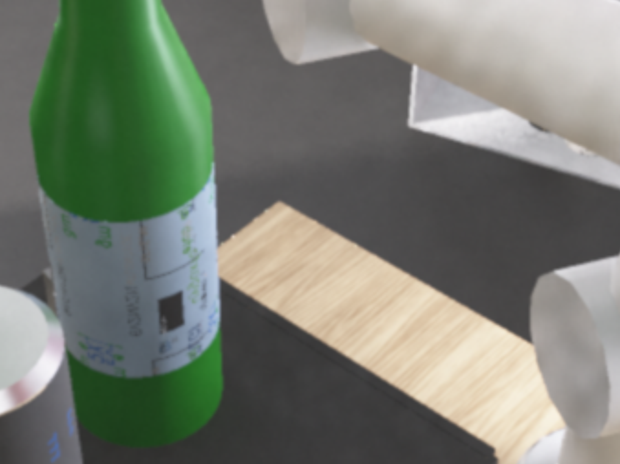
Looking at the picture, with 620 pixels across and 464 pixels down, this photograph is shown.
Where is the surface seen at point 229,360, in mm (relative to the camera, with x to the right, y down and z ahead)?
(-32, 52, 598)

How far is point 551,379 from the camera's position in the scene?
0.744 m

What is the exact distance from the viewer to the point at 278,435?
57.0cm

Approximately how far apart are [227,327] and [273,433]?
0.060 metres

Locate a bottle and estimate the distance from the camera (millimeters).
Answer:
[125, 165], 471 millimeters

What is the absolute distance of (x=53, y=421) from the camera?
426 millimetres

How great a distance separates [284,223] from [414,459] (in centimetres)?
47.5

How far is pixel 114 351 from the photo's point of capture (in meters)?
0.529

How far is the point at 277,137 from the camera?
7.558 ft

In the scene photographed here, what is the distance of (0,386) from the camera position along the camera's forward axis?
1.339 feet

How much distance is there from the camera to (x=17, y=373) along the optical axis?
0.412 meters

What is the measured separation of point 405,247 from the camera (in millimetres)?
2125

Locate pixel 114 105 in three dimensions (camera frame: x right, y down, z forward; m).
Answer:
(-0.061, -0.039, 0.463)
